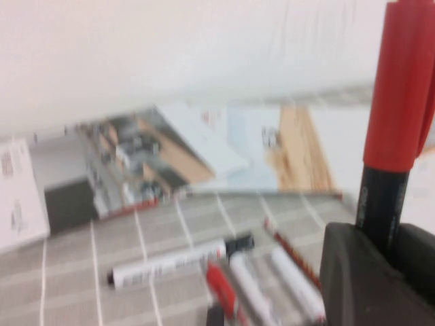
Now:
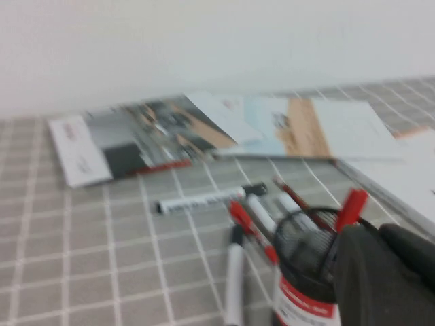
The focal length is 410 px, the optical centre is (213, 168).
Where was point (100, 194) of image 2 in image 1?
[37, 257]
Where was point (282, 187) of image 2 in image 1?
[275, 234]
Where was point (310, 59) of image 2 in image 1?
[306, 56]
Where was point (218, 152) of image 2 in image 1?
[193, 188]
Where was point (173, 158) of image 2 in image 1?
[134, 201]
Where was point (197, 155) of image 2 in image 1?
[166, 195]
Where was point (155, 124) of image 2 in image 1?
[116, 150]
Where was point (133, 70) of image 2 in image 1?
[89, 80]
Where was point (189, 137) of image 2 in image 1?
[157, 168]
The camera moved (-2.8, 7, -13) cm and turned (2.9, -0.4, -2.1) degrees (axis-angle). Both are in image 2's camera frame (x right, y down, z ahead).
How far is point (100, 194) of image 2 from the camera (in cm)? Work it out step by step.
In image 1: (37, 257)
Lens distortion: small
Corrected for the turn = (37, 257) rotated by (-2.9, 0.4, 2.1) degrees = (35, 272)
Disparity in y = 272 - 194 = 78 px
Pixels from centre = 272 - 168 = 104 px
Depth = (focal length * move down - pixels from centre * move ahead) / disparity = (410 * 7 - 104 * (-13)) / 78 = (2870 - (-1352)) / 78 = 4222 / 78 = 54.1 cm
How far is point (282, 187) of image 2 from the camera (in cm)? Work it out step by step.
In image 1: (275, 234)
Lens distortion: small
Corrected for the turn = (275, 234) rotated by (-2.9, 0.4, 2.1) degrees = (276, 258)
Disparity in y = 258 - 187 = 71 px
Pixels from centre = 258 - 168 = 90 px
Depth = (focal length * move down - pixels from centre * move ahead) / disparity = (410 * 7 - 90 * (-13)) / 71 = (2870 - (-1170)) / 71 = 4040 / 71 = 56.9 cm
